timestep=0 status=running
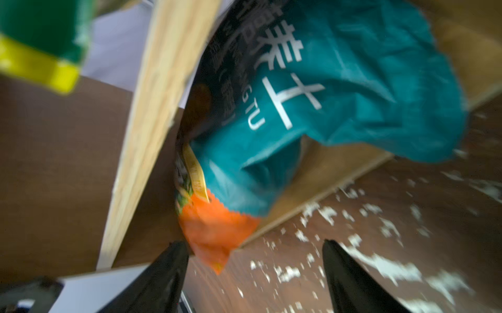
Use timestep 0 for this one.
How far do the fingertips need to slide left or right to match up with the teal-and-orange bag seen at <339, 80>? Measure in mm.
40 mm to the right

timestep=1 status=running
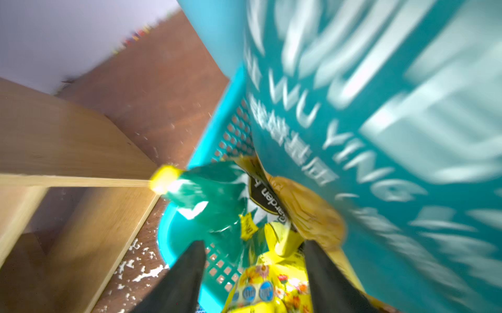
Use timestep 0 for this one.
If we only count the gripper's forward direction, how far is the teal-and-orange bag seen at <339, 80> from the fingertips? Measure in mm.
35 mm

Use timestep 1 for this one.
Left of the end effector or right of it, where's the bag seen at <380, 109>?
Right

